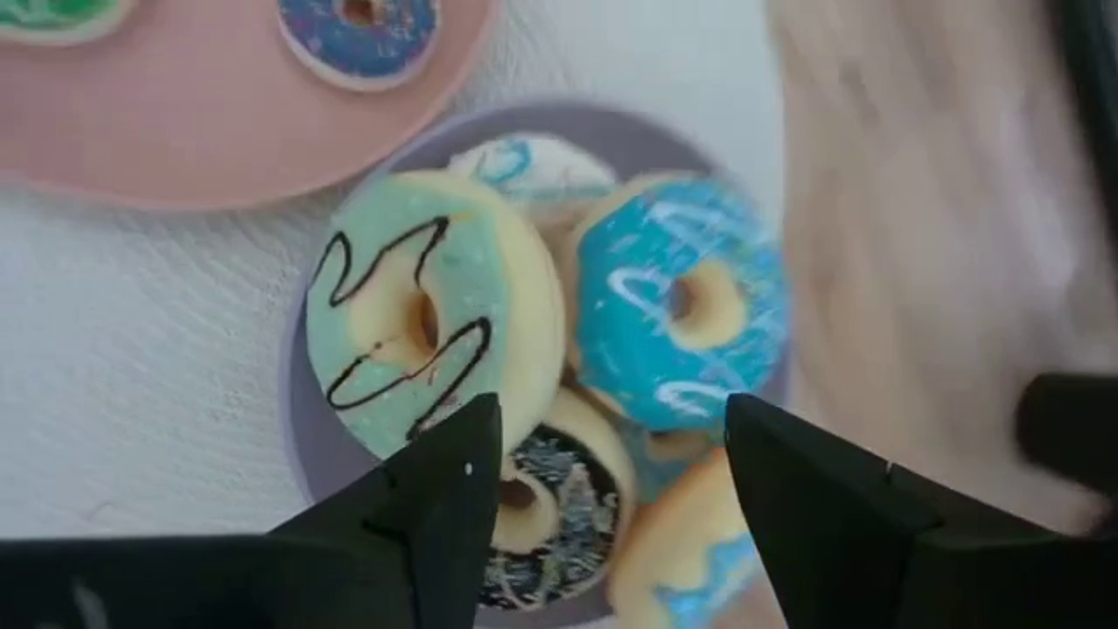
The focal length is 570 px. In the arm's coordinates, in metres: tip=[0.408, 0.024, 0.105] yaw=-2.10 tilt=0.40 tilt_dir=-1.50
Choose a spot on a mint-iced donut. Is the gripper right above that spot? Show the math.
Mint-iced donut: at (432, 297)
Where the gripper would land: (557, 375)
Error right in the image: about -0.029 m
Error up in the image: about 0.019 m
Image right, in the arm's axes = (cos(yaw), sin(yaw)) = (cos(-2.10), sin(-2.10)) = (-0.505, -0.863)
Image up, in the arm's axes = (-sin(yaw), cos(yaw)) = (0.863, -0.505)
Move = error right * image right + error up * image up = -0.029 * (-0.505, -0.863) + 0.019 * (0.863, -0.505) = (0.031, 0.015) m
Target = tip + move = (0.408, 0.024) + (0.031, 0.015) = (0.439, 0.039) m
Distance to move = sqrt(0.031^2 + 0.015^2) = 0.034 m
Lined up (within 0.02 m)? 0.034 >= 0.02, so no
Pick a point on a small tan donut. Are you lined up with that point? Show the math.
Small tan donut: at (689, 561)
Where the gripper would land: (557, 375)
Error right in the image: about 0.039 m
Error up in the image: about -0.057 m
Image right, in the arm's axes = (cos(yaw), sin(yaw)) = (cos(-2.10), sin(-2.10)) = (-0.505, -0.863)
Image up, in the arm's axes = (-sin(yaw), cos(yaw)) = (0.863, -0.505)
Move = error right * image right + error up * image up = 0.039 * (-0.505, -0.863) + (-0.057) * (0.863, -0.505) = (-0.069, -0.005) m
Target = tip + move = (0.408, 0.024) + (-0.069, -0.005) = (0.339, 0.019) m
Distance to move = sqrt((-0.069)^2 + (-0.005)^2) = 0.069 m
Lined up (within 0.02 m)? 0.069 >= 0.02, so no
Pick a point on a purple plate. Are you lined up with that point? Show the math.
Purple plate: at (638, 147)
Where the gripper would land: (557, 375)
Error right in the image: about 0.053 m
Error up in the image: about 0.067 m
Image right, in the arm's axes = (cos(yaw), sin(yaw)) = (cos(-2.10), sin(-2.10)) = (-0.505, -0.863)
Image up, in the arm's axes = (-sin(yaw), cos(yaw)) = (0.863, -0.505)
Move = error right * image right + error up * image up = 0.053 * (-0.505, -0.863) + 0.067 * (0.863, -0.505) = (0.031, -0.080) m
Target = tip + move = (0.408, 0.024) + (0.031, -0.080) = (0.439, -0.056) m
Distance to move = sqrt(0.031^2 + (-0.080)^2) = 0.086 m
Lined up (within 0.02 m)? 0.086 >= 0.02, so no
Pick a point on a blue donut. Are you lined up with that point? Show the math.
Blue donut: at (371, 42)
Where the gripper would land: (557, 375)
Error right in the image: about -0.038 m
Error up in the image: about 0.093 m
Image right, in the arm's axes = (cos(yaw), sin(yaw)) = (cos(-2.10), sin(-2.10)) = (-0.505, -0.863)
Image up, in the arm's axes = (-sin(yaw), cos(yaw)) = (0.863, -0.505)
Move = error right * image right + error up * image up = -0.038 * (-0.505, -0.863) + 0.093 * (0.863, -0.505) = (0.099, -0.014) m
Target = tip + move = (0.408, 0.024) + (0.099, -0.014) = (0.507, 0.010) m
Distance to move = sqrt(0.099^2 + (-0.014)^2) = 0.100 m
Lined up (within 0.02 m)? 0.100 >= 0.02, so no
